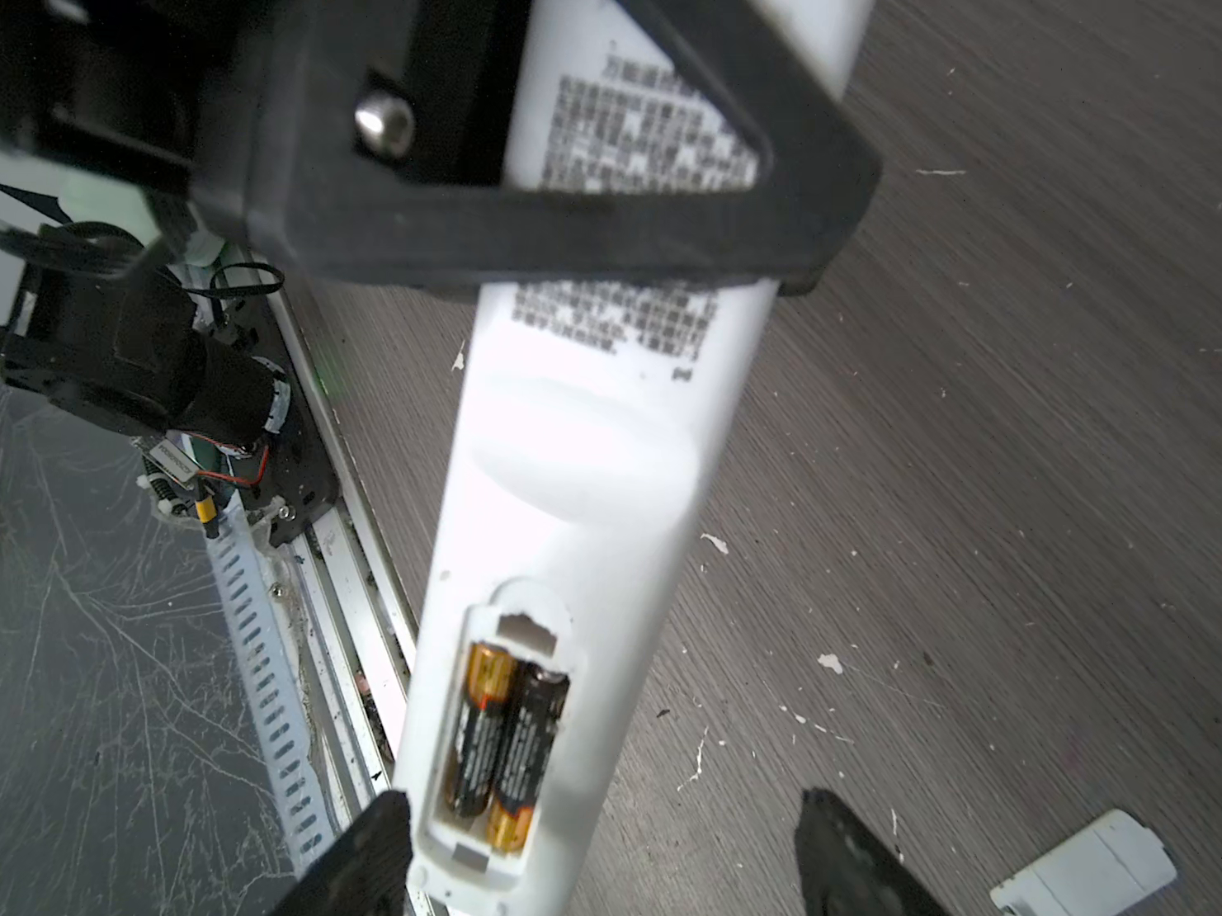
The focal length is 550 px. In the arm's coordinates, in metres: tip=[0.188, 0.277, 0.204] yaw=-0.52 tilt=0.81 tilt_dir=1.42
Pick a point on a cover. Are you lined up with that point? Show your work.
Cover: pixel (1082, 884)
Where the gripper would land if lowered straight down: (742, 718)
Error right in the picture ≈ 0.125 m
Error up in the picture ≈ -0.054 m
Picture right, in the arm's axes = (cos(yaw), sin(yaw)) = (cos(-0.52), sin(-0.52)) = (0.868, -0.497)
Picture up, in the arm's axes = (-sin(yaw), cos(yaw)) = (0.497, 0.868)
Move = error right · picture right + error up · picture up = 0.125 · (0.868, -0.497) + (-0.054) · (0.497, 0.868) = (0.082, -0.109) m
Target = tip + move = (0.188, 0.277) + (0.082, -0.109) = (0.270, 0.168) m
Distance to move = √(0.082² + (-0.109)²) = 0.136 m
Lined up (within 0.02 m)? 0.136 ≥ 0.02, so no
